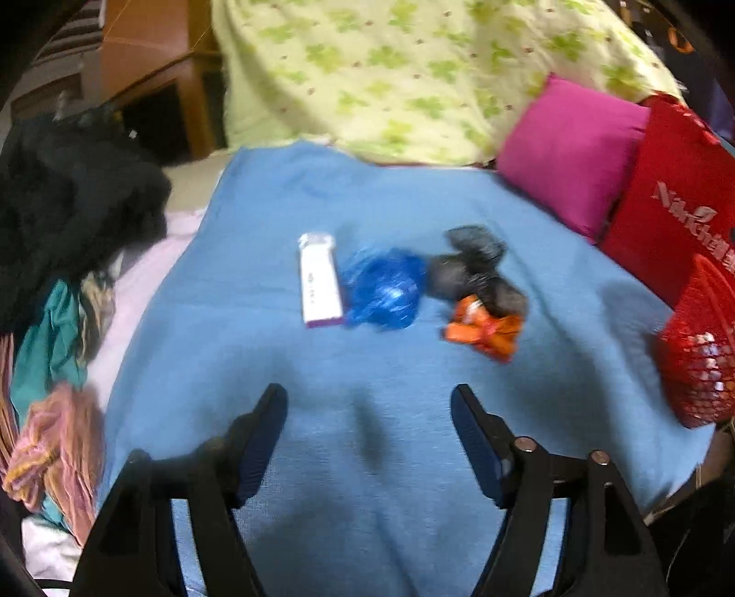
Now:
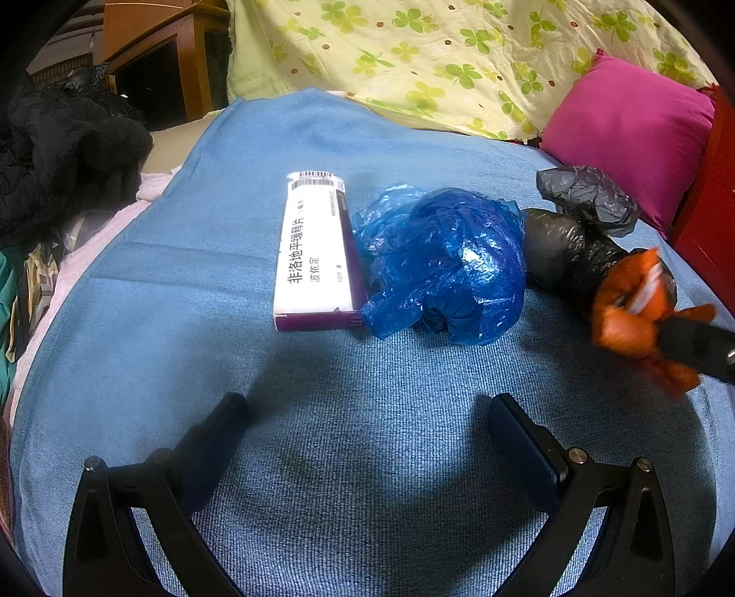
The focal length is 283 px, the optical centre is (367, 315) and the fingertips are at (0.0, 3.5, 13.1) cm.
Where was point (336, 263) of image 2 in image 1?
[332, 293]
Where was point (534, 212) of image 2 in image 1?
[441, 257]
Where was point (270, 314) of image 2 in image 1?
[303, 321]
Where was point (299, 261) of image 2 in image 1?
[313, 293]
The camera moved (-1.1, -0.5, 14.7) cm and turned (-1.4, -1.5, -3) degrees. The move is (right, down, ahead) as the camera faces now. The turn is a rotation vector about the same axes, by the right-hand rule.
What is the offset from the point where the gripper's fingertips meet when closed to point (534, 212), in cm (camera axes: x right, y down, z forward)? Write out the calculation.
Match in image 1: (441, 257)
Lens distortion: too large to triangulate
Depth ~ 13.6 cm
Right of the camera ~ 9.7 cm
Down from the camera ~ -6.0 cm
Offset = (right, down, depth) - fingertips = (9.7, -6.0, 13.6) - (0.0, 3.5, 13.1) = (9.7, -9.5, 0.5) cm
If I closed now, would that point be between the fingertips? no
